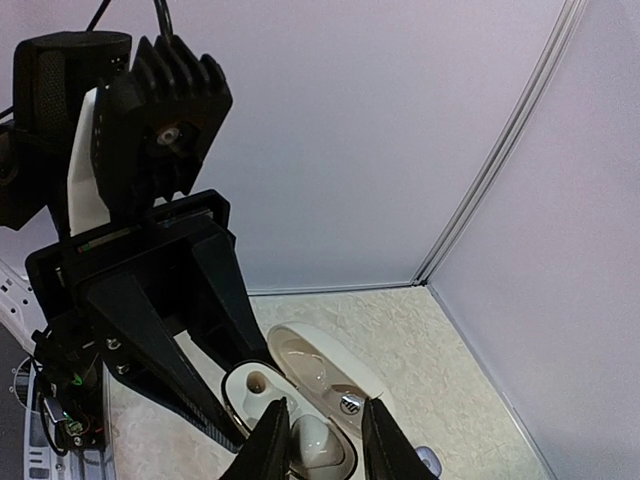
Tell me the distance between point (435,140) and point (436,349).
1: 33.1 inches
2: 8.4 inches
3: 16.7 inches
3
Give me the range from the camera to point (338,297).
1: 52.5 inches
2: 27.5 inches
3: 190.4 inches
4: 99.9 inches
2
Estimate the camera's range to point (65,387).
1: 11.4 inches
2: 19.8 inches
1
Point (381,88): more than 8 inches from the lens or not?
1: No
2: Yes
2
